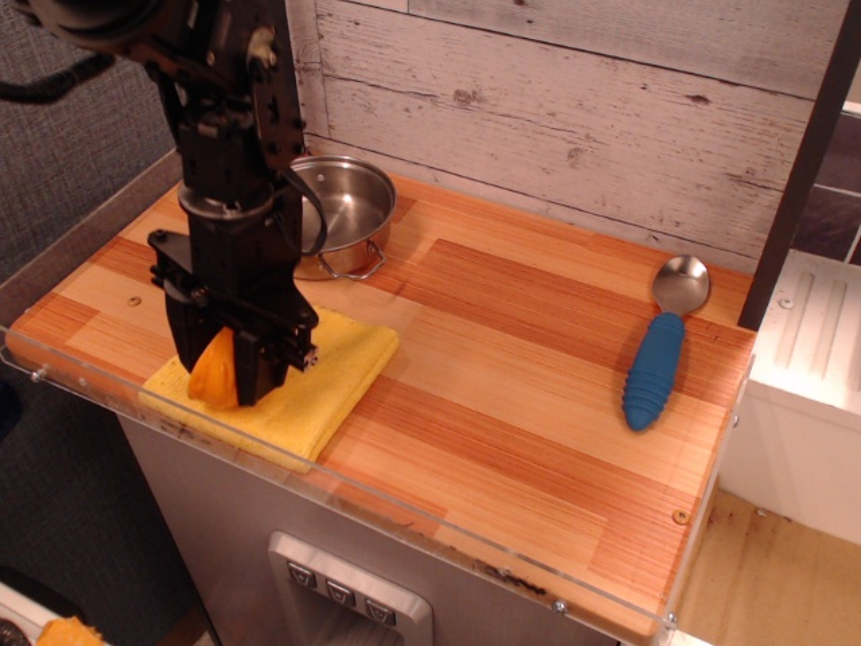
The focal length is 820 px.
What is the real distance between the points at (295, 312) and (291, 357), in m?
0.022
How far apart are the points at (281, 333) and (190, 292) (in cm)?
5.2
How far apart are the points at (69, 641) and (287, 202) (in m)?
0.194
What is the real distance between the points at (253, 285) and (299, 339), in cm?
3.4
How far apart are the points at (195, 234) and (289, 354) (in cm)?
6.7
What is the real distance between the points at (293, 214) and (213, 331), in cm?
8.5
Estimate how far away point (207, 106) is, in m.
0.330
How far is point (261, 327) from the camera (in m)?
0.370
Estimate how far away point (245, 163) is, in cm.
32.7
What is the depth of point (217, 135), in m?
0.321
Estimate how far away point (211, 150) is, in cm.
32.5
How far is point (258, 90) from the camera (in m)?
0.303
